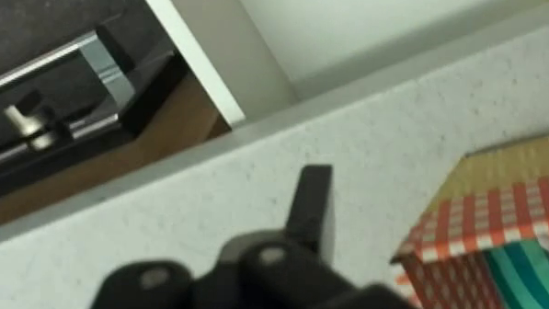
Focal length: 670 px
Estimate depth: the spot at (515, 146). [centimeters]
32 cm.
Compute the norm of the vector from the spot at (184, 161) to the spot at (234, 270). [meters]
0.27 m.
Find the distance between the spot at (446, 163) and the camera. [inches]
14 in.
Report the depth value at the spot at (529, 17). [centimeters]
31 cm.
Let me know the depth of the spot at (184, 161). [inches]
15 in.
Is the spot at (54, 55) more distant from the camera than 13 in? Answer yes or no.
Yes.
